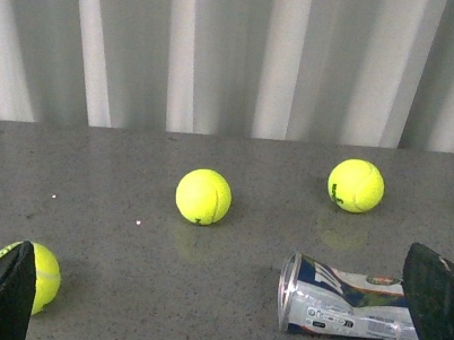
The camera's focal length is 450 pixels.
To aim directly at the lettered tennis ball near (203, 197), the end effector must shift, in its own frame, down.
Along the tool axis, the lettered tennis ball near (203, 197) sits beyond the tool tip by 0.363 meters.
